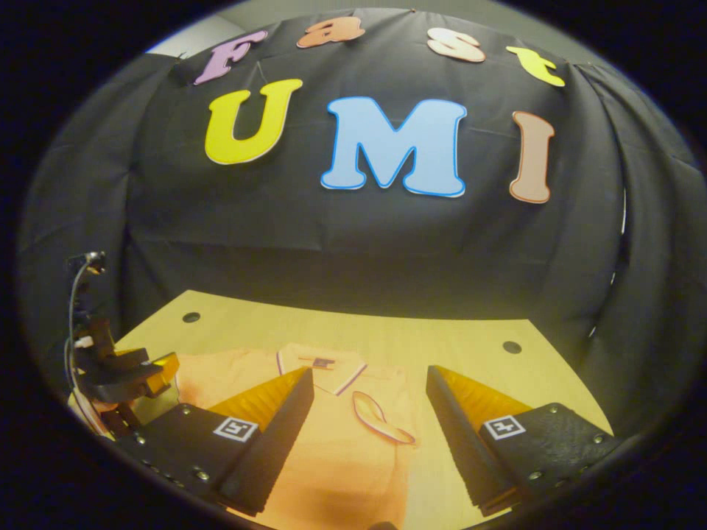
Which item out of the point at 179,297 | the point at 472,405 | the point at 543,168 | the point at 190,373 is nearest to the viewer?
the point at 472,405

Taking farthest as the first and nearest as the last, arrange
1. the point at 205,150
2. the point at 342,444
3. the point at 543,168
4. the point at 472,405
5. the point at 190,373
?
the point at 205,150, the point at 543,168, the point at 190,373, the point at 342,444, the point at 472,405

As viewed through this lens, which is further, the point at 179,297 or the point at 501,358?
the point at 179,297

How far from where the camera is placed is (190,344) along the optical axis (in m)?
0.432

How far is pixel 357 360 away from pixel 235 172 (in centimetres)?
64.0

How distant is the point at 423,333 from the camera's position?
1.775 ft

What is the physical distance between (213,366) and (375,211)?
54.7cm

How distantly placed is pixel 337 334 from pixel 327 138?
1.818 feet

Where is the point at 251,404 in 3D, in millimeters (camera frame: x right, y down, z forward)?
(-53, 78, 90)

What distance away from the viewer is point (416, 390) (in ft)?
1.205

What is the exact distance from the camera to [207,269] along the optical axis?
0.683m

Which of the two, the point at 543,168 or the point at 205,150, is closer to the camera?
the point at 543,168

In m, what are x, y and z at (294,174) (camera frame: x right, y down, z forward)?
(-0.154, -0.264, 0.555)

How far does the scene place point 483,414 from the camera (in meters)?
0.073

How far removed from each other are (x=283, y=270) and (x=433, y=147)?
0.538 meters

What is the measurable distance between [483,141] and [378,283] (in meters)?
0.514

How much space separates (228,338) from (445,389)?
0.523m

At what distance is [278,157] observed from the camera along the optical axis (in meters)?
0.545

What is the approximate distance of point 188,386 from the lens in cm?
31.4

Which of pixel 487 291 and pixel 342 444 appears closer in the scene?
pixel 342 444

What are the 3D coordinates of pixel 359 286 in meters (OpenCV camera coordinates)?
(0.014, 0.065, 0.623)

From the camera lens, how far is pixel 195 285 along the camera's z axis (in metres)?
0.717

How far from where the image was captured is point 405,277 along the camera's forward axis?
1.965 feet
